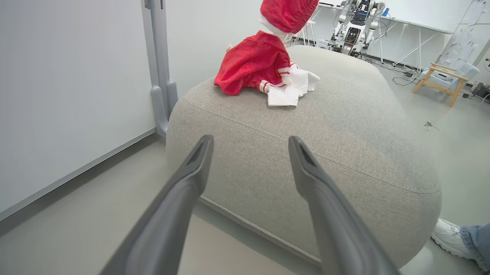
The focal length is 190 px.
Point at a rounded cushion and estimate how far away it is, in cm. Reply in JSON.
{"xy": [306, 126], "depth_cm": 33.5}
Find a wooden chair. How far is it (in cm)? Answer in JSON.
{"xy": [444, 78], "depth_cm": 213.1}
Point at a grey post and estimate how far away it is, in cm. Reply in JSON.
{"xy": [159, 57], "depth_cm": 60.7}
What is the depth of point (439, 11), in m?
2.313
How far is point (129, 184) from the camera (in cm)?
56.7
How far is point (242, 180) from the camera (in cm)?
35.5
